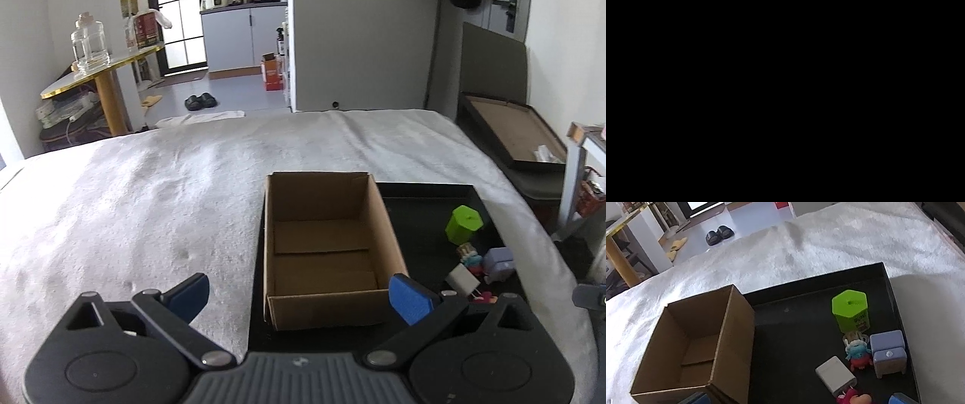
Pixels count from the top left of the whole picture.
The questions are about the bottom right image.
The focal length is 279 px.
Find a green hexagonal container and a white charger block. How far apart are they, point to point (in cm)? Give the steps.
Green hexagonal container: pixel (850, 310), depth ≈ 36.4 cm
White charger block: pixel (834, 374), depth ≈ 33.6 cm
Gap across the image ≈ 8.3 cm
Depth gap = 36.4 - 33.6 = 2.8 cm
Total distance = √(gap across the image² + depth gap²) = √(8.3² + 2.8²) = 8.8 cm
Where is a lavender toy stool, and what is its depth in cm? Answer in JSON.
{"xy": [888, 357], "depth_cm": 30.5}
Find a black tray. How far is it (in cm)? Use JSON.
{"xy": [821, 282], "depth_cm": 46.8}
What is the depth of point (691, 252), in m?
2.140
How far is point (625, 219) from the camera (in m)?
0.918
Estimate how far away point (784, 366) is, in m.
0.392
